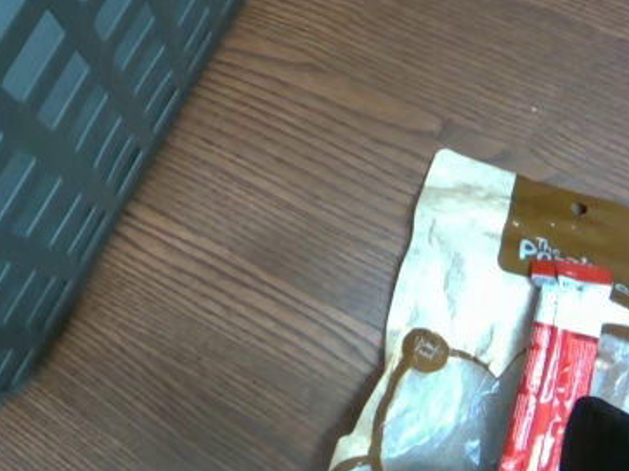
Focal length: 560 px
> How far is the point at (66,390) from me, looking through this camera?
About 292 millimeters.
> I'd like to know how much farther the point at (401,231) is than the point at (565,341) from where the camera is.
About 49 millimeters.
> If I'm looking through this camera, how far away is the point at (525,203)?
About 309 millimeters.
> Now find how far the point at (525,203) is from the point at (66,390).
About 265 millimeters.
> Can you see whether the point at (158,21) or the point at (465,97) is farther from the camera?
The point at (465,97).
> Tell me the distance from the camera to the point at (420,4).
About 342 millimeters.
